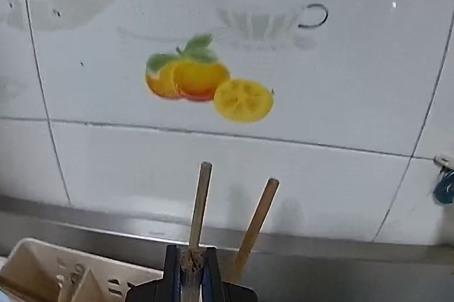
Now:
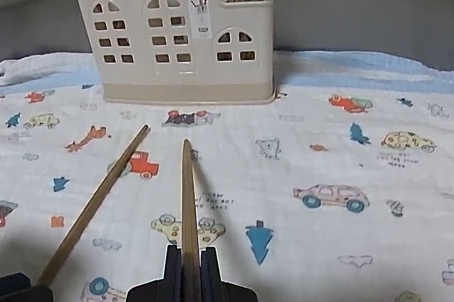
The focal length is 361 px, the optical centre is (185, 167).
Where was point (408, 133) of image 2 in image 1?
out of view
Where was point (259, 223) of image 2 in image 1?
out of view
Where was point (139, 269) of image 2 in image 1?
out of view
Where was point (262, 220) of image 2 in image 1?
out of view
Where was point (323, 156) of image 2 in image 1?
out of view
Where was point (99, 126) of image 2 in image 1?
out of view
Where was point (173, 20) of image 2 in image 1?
out of view
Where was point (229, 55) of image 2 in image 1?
out of view
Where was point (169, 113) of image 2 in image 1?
out of view
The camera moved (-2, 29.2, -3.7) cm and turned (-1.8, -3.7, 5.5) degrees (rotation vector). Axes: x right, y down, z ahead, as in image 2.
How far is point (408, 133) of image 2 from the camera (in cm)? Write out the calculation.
Same point in image 1: out of view, so can't triangulate
Depth ~ 29.0 cm
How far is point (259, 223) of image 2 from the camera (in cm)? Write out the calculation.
Same point in image 1: out of view, so can't triangulate
Depth ~ 23.9 cm
